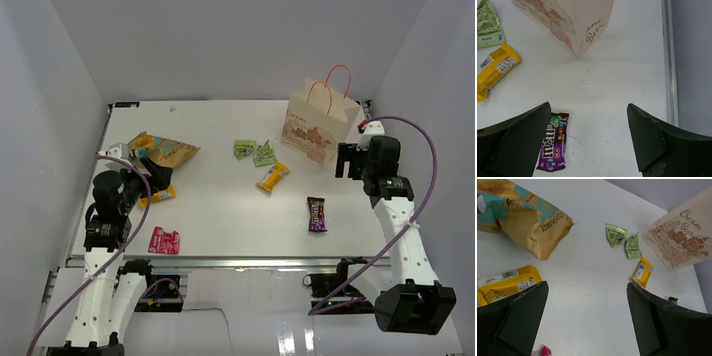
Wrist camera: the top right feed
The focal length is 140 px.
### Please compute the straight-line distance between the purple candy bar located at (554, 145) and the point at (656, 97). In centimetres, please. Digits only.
26.5

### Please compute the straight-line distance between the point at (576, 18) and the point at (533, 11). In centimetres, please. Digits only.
14.1

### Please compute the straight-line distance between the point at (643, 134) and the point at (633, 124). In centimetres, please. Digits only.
2.6

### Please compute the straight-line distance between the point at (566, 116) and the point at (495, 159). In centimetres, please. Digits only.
25.9

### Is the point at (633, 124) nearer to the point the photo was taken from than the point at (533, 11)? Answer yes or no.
Yes.

